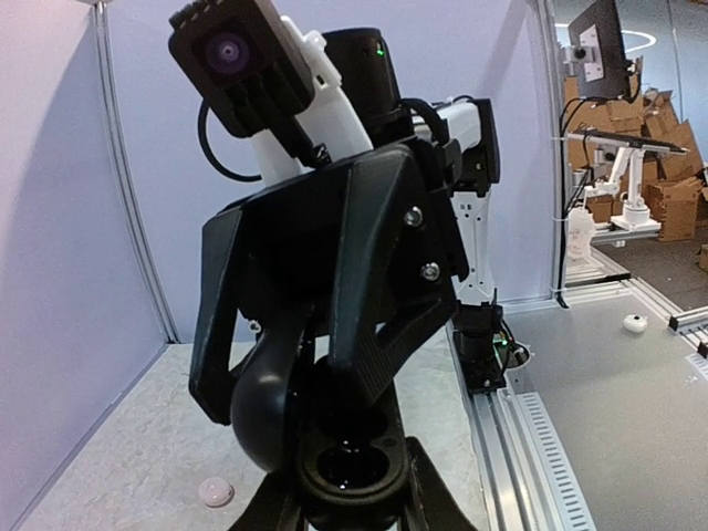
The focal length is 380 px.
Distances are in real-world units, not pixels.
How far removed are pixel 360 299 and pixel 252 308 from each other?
0.220 ft

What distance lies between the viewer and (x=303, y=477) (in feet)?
0.210

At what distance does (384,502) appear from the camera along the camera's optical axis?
0.060 meters

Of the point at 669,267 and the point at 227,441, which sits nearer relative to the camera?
the point at 227,441

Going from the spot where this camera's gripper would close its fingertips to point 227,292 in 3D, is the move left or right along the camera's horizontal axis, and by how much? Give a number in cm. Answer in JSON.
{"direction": "left", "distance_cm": 3.8}

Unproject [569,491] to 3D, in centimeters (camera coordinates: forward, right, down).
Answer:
(36.2, 27.8, 29.5)

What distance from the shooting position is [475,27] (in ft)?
2.160

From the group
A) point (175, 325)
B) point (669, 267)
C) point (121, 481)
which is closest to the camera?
point (121, 481)

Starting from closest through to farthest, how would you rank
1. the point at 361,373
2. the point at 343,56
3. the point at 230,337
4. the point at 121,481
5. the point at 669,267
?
the point at 361,373
the point at 230,337
the point at 343,56
the point at 121,481
the point at 669,267

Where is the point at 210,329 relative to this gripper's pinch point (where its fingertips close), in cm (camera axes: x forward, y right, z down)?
(0.8, -4.0, -3.3)

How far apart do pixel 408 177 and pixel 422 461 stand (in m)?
0.082

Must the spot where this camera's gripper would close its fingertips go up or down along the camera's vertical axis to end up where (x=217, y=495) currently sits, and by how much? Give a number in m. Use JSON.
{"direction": "down", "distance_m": 0.277}

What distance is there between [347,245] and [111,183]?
93.3 cm

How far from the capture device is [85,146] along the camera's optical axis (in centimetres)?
70.1

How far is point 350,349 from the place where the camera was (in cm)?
7.9

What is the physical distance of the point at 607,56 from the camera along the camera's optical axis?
54.7cm

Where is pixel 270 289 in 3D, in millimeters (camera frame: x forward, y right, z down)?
(142, -31, 11)

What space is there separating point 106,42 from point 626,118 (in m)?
4.185

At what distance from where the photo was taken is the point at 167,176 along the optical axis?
0.833 m

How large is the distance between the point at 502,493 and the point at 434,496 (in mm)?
451

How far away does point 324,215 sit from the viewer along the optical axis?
0.141 m

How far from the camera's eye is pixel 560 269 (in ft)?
2.638

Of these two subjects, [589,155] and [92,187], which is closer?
[92,187]

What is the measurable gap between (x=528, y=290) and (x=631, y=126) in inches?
139.34

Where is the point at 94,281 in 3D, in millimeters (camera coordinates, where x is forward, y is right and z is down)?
(716, -578, 48)

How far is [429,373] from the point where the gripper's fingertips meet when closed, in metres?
0.615

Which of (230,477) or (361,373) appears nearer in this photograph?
(361,373)
